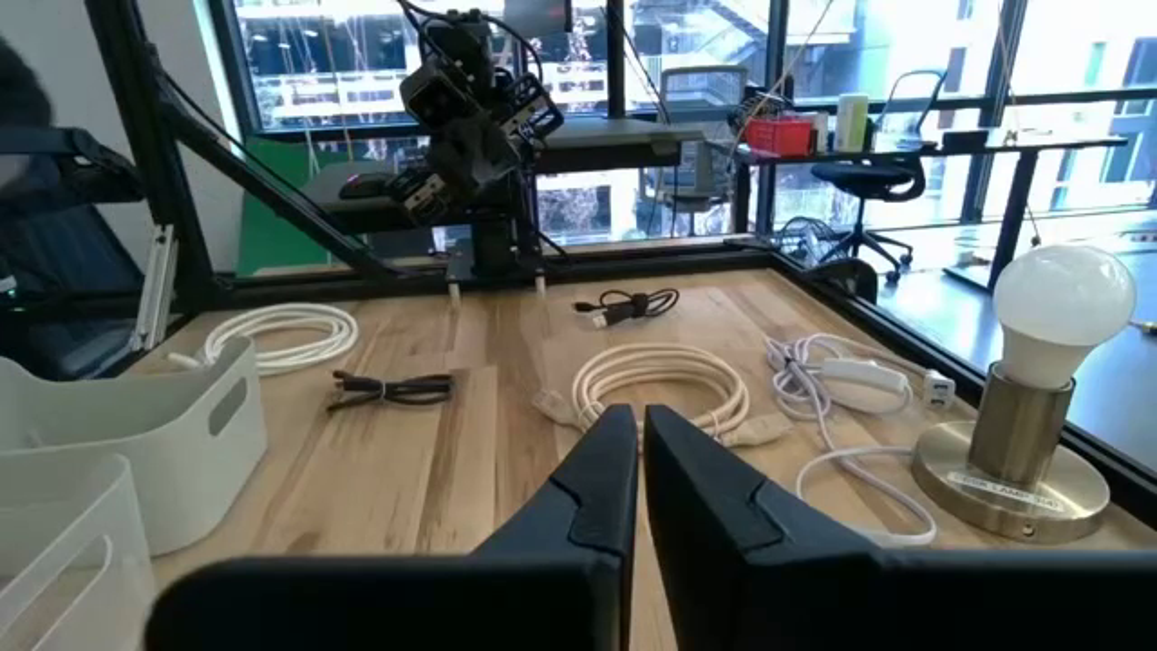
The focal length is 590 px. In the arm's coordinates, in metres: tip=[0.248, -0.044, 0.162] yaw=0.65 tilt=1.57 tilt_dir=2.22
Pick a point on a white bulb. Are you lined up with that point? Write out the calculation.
White bulb: pixel (1067, 290)
Going straight down, the gripper lands: below the picture
Offset right in the picture ≈ 0.230 m
Offset up in the picture ≈ 0.187 m
Picture right, in the arm's axes = (cos(yaw), sin(yaw)) = (cos(0.65), sin(0.65)) = (0.796, 0.605)
Picture up, in the arm's axes = (-sin(yaw), cos(yaw)) = (-0.605, 0.796)
Move = offset right * picture right + offset up * picture up = 0.230 * (0.796, 0.605) + 0.187 * (-0.605, 0.796) = (0.070, 0.288) m
New position = tip + move = (0.248, -0.044) + (0.070, 0.288) = (0.318, 0.244) m
Distance to move = sqrt(0.070^2 + 0.288^2) = 0.296 m
Lined up (within 0.02 m)? 0.296 >= 0.02, so no
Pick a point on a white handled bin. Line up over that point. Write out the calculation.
White handled bin: pixel (178, 422)
Going straight down, the gripper lands: below the picture
Offset right in the picture ≈ -0.238 m
Offset up in the picture ≈ 0.180 m
Picture right, in the arm's axes = (cos(yaw), sin(yaw)) = (cos(0.65), sin(0.65)) = (0.796, 0.605)
Picture up, in the arm's axes = (-sin(yaw), cos(yaw)) = (-0.605, 0.796)
Move = offset right * picture right + offset up * picture up = -0.238 * (0.796, 0.605) + 0.180 * (-0.605, 0.796) = (-0.298, -0.001) m
New position = tip + move = (0.248, -0.044) + (-0.298, -0.001) = (-0.050, -0.045) m
Distance to move = sqrt((-0.298)^2 + (-0.001)^2) = 0.298 m
Lined up before the move (within 0.02 m)? 0.298 >= 0.02, so no
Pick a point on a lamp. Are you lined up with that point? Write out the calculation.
Lamp: pixel (1009, 481)
Going straight down, the gripper lands: below the picture
Offset right in the picture ≈ 0.227 m
Offset up in the picture ≈ 0.190 m
Picture right, in the arm's axes = (cos(yaw), sin(yaw)) = (cos(0.65), sin(0.65)) = (0.796, 0.605)
Picture up, in the arm's axes = (-sin(yaw), cos(yaw)) = (-0.605, 0.796)
Move = offset right * picture right + offset up * picture up = 0.227 * (0.796, 0.605) + 0.190 * (-0.605, 0.796) = (0.066, 0.289) m
New position = tip + move = (0.248, -0.044) + (0.066, 0.289) = (0.314, 0.245) m
Distance to move = sqrt(0.066^2 + 0.289^2) = 0.296 m
Lined up (within 0.02 m)? 0.296 >= 0.02, so no
